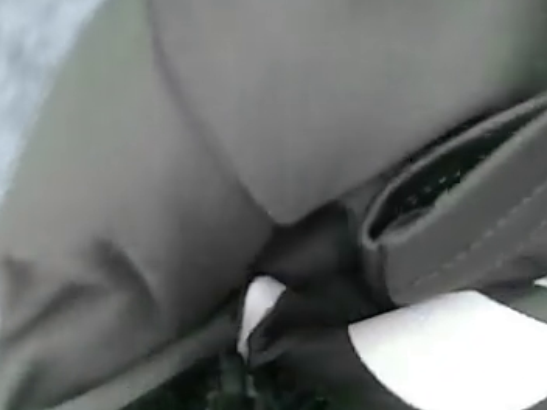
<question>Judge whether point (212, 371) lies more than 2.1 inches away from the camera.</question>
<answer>Yes.</answer>
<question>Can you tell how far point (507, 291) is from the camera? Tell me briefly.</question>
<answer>Roughly 4.8 inches from the viewpoint.</answer>
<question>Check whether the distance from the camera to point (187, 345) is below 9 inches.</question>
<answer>Yes.</answer>
